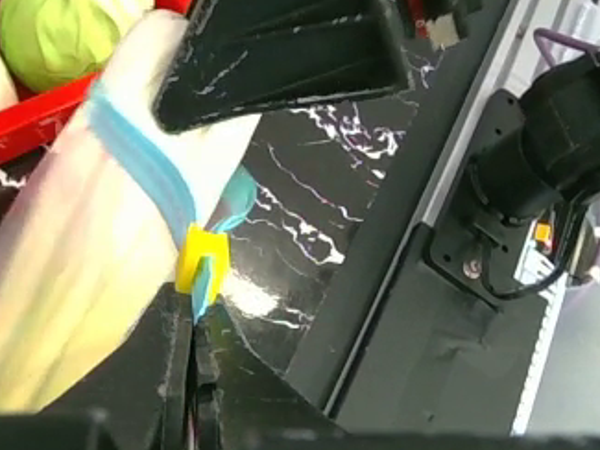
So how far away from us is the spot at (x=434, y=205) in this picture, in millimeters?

573

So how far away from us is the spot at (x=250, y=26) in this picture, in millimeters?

202

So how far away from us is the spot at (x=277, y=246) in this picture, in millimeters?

500

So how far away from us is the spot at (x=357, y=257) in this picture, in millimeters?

531

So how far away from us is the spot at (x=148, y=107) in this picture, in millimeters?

225

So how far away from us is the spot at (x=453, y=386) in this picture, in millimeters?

514

